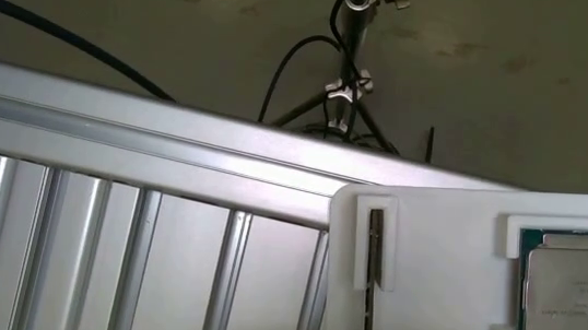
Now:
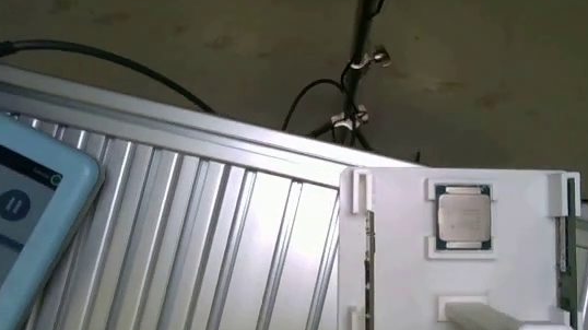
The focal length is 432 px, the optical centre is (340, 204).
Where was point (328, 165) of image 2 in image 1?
[311, 181]
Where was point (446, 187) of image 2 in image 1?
[543, 234]
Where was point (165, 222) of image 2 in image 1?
out of view
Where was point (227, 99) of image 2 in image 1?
[204, 63]
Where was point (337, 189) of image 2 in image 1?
[323, 229]
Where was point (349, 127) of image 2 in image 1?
[348, 98]
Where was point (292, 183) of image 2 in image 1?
[236, 217]
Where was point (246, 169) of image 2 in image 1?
[146, 192]
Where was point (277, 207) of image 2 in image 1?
[206, 265]
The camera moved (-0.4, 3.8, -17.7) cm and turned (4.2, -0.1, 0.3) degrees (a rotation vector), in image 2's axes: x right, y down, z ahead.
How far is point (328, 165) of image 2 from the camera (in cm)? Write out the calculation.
Same point in image 1: (311, 181)
Lens distortion: small
Corrected for the turn = (311, 181) rotated by (-4.2, 0.1, -0.3) degrees = (312, 213)
Shift in y = 213 - 165 = 48 px
Pixels from centre = 213 - 204 = 9 px
Depth = (focal length * move down - pixels from centre * move ahead) / shift = (432 * 3.8 - 9 * (-17.7)) / 48 = (1641.6 - (-159.3)) / 48 = 1800.9 / 48 = 37.5 cm
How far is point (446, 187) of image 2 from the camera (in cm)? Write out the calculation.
Same point in image 1: (543, 234)
Lens distortion: small
Corrected for the turn = (543, 234) rotated by (-4.2, 0.1, -0.3) degrees = (546, 265)
Shift in x = 546 - 446 = 100 px
Pixels from centre = 546 - 340 = 206 px
Depth = (focal length * move right - pixels from centre * move ahead) / shift = (432 * (-0.4) - 206 * (-17.7)) / 100 = (-172.8 - (-3646.2)) / 100 = 3473.4 / 100 = 34.7 cm
